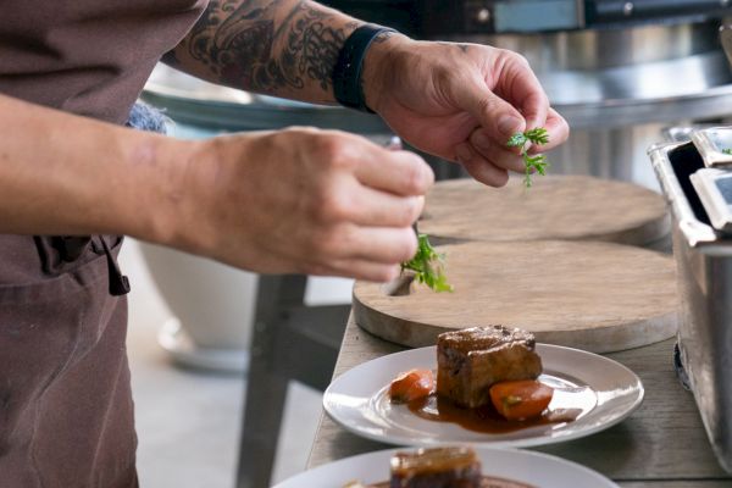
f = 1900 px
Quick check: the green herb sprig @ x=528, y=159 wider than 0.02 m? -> yes
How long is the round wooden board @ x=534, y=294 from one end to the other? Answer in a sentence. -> It's 0.29 m long.
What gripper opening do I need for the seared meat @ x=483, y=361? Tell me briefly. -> Close to 0.08 m.
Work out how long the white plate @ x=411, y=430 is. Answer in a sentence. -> It's about 0.25 m long.
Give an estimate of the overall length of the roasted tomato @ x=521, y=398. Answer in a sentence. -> It's 0.05 m long.
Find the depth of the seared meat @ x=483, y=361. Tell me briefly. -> 1.46 m, roughly.
